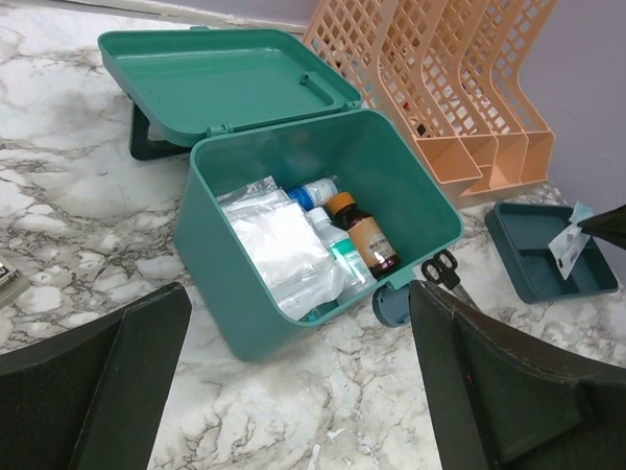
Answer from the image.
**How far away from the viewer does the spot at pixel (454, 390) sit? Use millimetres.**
103

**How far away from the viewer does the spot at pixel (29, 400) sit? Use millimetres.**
66

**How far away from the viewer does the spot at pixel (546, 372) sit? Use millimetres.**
67

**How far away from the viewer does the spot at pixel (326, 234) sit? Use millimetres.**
414

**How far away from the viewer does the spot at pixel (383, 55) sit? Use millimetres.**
591

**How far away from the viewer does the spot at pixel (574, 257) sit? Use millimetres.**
523

